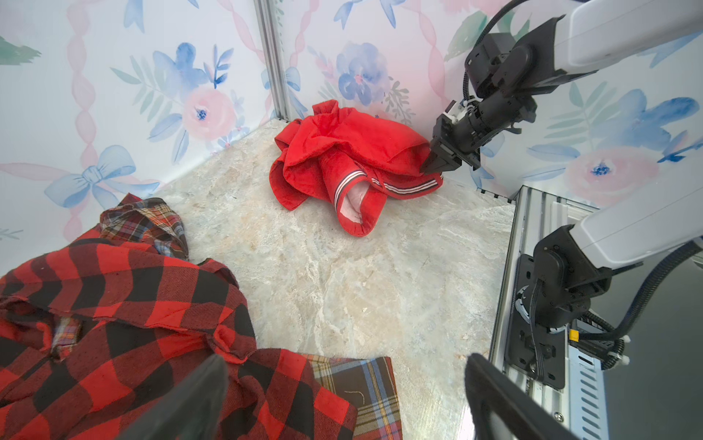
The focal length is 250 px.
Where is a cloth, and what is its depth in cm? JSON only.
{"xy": [352, 158], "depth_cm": 51.8}
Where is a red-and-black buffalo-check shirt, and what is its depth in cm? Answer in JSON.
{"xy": [162, 312], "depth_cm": 27.8}
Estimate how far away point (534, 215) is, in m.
0.52
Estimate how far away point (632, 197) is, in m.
0.24
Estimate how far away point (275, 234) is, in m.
0.48
